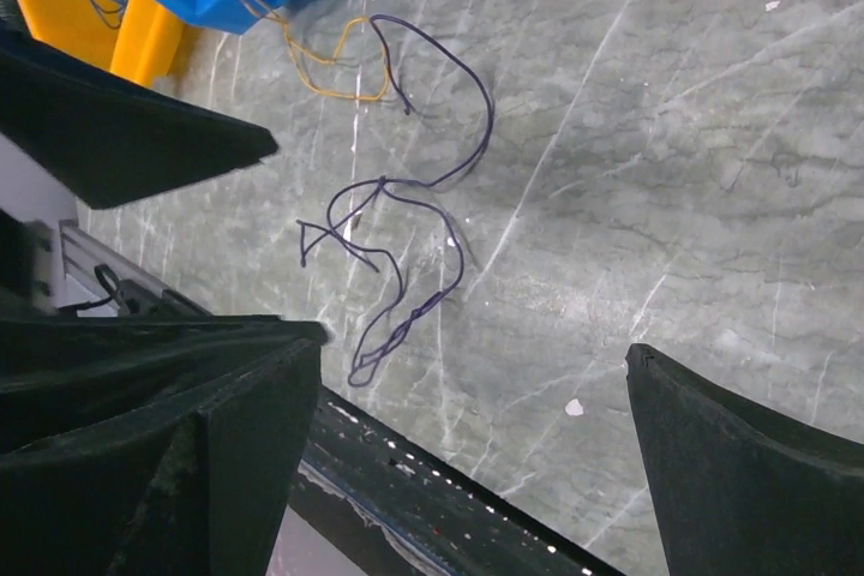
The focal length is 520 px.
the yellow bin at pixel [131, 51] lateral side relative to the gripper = left
